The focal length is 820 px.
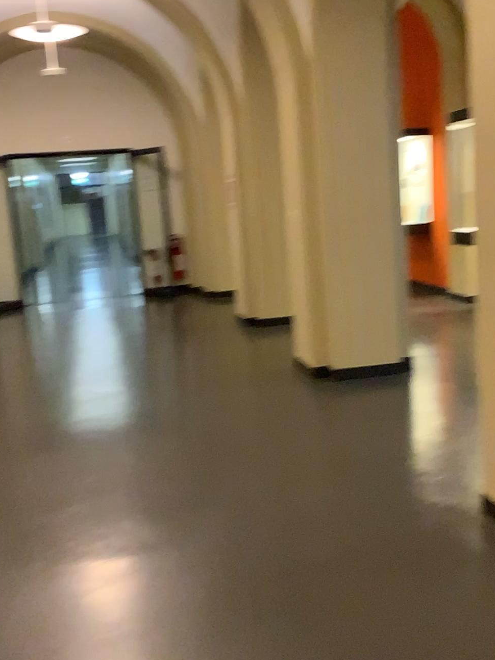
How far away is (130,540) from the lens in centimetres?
348

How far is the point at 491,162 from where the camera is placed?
3.22 metres

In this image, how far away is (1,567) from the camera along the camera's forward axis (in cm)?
333

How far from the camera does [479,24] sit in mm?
3109

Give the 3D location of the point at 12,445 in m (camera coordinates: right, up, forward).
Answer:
(-1.39, -0.68, 4.91)

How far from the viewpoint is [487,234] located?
3329 millimetres

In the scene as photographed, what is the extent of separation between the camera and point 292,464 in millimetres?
4281

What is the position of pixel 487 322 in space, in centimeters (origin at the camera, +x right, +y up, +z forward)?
(101, 3, 342)

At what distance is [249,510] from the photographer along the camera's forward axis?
372 cm

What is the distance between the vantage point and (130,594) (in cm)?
302

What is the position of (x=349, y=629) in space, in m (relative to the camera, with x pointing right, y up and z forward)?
(0.33, -0.97, 2.68)

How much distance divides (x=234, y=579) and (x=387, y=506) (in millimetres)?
885

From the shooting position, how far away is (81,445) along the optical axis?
4.84 metres
